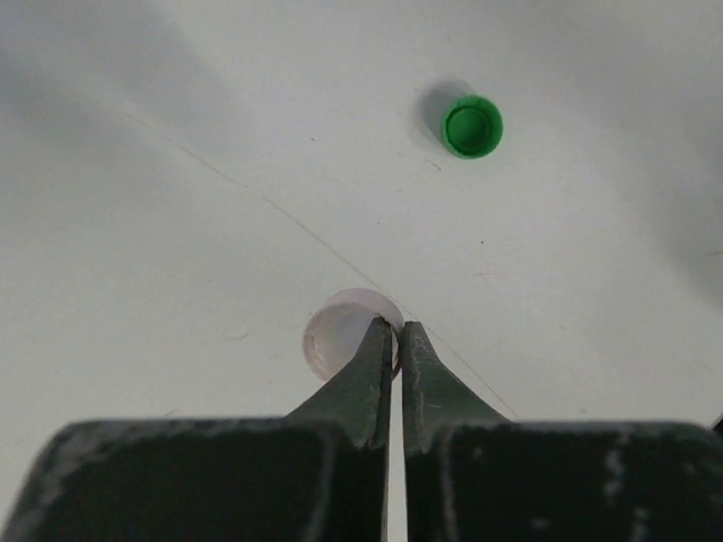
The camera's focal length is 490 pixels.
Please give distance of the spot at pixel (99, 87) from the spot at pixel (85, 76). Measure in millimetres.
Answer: 8 mm
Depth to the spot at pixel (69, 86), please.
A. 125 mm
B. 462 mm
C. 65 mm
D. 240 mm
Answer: D
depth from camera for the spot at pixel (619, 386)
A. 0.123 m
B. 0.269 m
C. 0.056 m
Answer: B
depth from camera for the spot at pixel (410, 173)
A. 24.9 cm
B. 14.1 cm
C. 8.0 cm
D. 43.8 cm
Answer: A
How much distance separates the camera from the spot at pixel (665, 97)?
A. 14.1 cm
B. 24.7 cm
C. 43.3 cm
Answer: B
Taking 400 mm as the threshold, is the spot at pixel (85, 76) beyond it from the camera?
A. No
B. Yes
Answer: A
